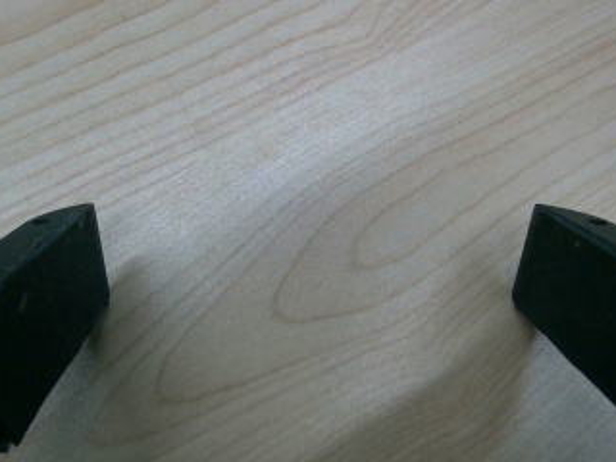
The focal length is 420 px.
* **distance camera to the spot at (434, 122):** 11.7 centimeters
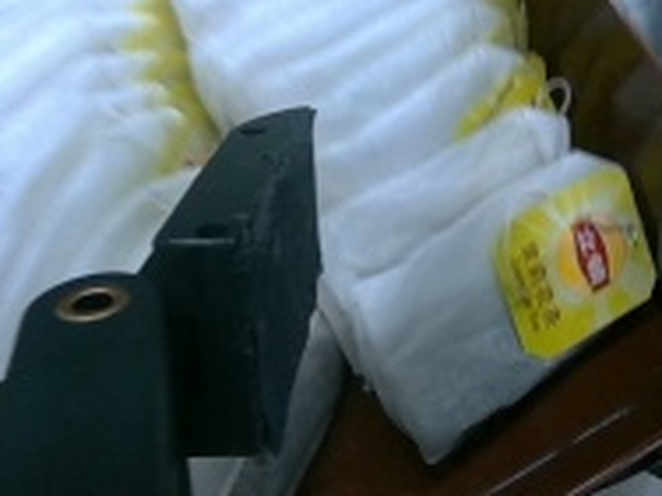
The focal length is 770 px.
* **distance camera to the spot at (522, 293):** 13.3 centimeters
